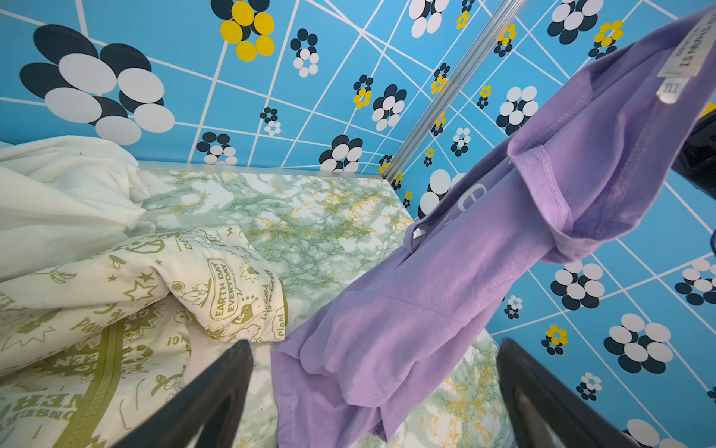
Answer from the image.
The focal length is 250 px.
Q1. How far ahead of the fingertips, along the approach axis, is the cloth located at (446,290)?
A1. Looks like 4 inches.

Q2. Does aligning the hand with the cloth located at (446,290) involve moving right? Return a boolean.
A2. True

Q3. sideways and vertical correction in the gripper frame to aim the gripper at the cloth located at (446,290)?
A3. Move the gripper 3 inches to the right and 3 inches down.

